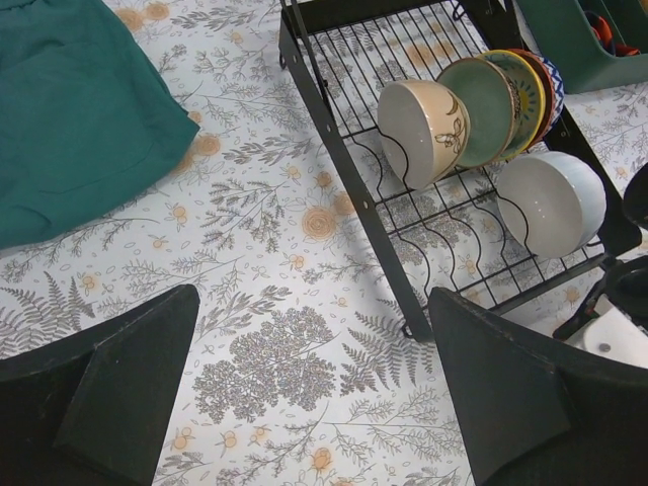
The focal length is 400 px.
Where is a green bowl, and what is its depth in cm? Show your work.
Location: (478, 83)
Opposite edges: (467, 58), (493, 160)
Size in pixels = sqrt((493 - 467)^2 + (160 - 58)^2) = 105 px
True size: about 11.2 cm
Depth = focal length * true size / size in pixels = 400 * 11.2 / 105 = 42.7 cm
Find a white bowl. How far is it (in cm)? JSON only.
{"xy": [559, 192], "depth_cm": 39.1}
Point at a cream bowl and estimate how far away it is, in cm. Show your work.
Location: (423, 122)
Opposite edges: (423, 81), (423, 187)
Size in pixels = 187 - 81 = 106 px
True size: about 10.6 cm
Depth = focal length * true size / size in pixels = 400 * 10.6 / 106 = 40.0 cm
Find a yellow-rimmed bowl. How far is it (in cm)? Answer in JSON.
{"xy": [513, 66], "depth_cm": 41.6}
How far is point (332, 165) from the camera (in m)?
0.482
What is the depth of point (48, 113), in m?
0.418
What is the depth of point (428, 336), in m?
0.385
